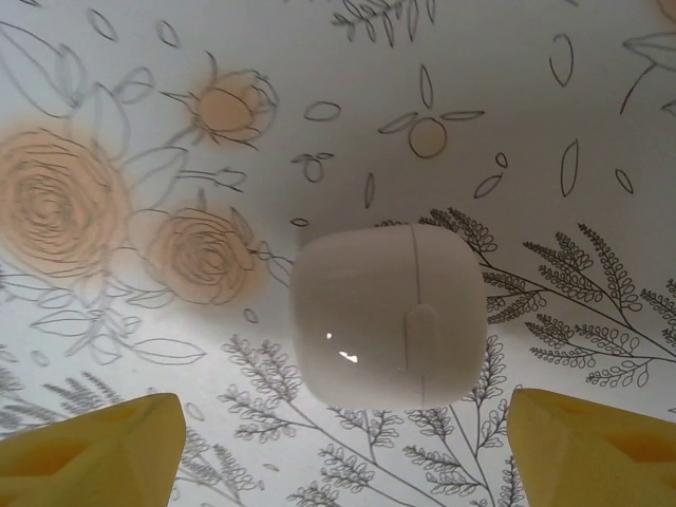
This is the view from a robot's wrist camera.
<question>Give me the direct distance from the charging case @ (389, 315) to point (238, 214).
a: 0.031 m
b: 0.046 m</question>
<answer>b: 0.046 m</answer>
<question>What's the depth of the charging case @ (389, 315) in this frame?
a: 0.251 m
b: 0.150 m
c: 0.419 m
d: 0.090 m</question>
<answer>d: 0.090 m</answer>
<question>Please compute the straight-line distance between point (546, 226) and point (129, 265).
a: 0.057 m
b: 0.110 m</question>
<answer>b: 0.110 m</answer>
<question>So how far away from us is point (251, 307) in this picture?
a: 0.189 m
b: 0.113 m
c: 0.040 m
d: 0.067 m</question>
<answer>b: 0.113 m</answer>
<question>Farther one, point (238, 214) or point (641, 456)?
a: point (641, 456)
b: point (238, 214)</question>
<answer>b: point (238, 214)</answer>
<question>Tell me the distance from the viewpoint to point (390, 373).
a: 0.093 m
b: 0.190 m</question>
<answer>a: 0.093 m</answer>
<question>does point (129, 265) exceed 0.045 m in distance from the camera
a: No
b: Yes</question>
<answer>b: Yes</answer>
